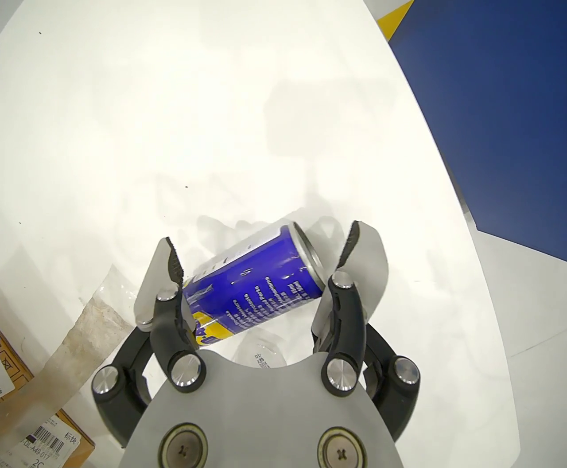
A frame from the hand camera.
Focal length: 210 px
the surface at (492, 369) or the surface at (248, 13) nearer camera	The surface at (248, 13)
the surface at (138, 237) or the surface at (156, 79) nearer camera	The surface at (156, 79)
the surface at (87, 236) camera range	16 centimeters
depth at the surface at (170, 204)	15 centimeters
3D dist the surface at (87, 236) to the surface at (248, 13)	19 centimeters
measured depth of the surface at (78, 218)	16 centimeters
